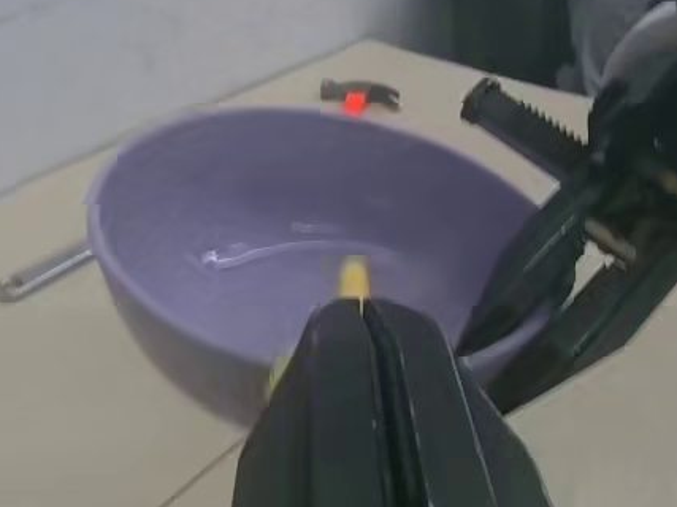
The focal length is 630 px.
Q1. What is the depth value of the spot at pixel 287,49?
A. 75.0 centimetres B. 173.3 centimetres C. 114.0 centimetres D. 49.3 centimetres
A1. A

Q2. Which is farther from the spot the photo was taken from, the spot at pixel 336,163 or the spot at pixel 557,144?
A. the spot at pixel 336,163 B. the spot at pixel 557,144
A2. A

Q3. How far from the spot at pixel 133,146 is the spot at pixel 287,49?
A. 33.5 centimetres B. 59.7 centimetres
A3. B

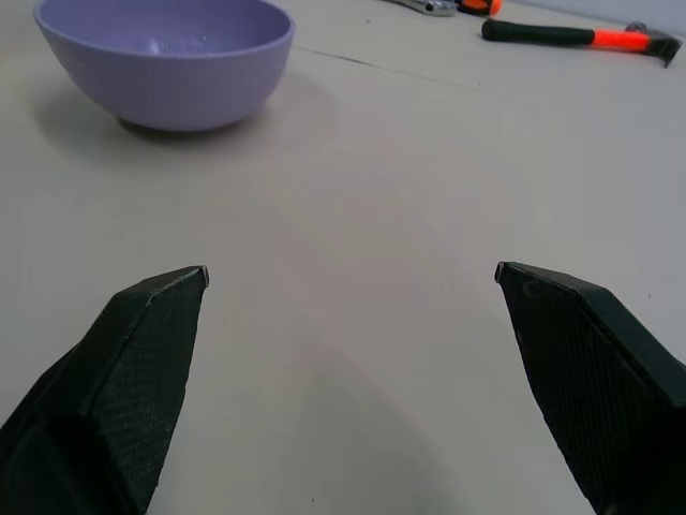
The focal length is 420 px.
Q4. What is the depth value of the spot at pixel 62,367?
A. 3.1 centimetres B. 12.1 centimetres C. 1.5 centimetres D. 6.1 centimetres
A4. D

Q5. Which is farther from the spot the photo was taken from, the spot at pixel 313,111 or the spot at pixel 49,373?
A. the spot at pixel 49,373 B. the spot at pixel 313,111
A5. B

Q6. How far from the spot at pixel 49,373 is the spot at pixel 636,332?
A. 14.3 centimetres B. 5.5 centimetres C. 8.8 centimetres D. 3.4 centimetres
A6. C

